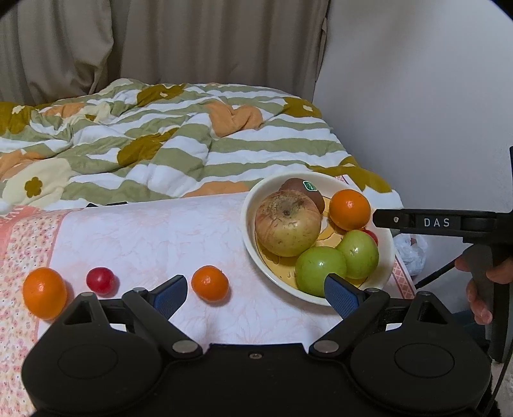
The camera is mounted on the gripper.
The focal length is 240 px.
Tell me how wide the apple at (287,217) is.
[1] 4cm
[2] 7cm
[2]
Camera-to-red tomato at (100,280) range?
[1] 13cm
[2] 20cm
[2]
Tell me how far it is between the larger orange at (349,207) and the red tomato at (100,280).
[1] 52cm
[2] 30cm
[2]
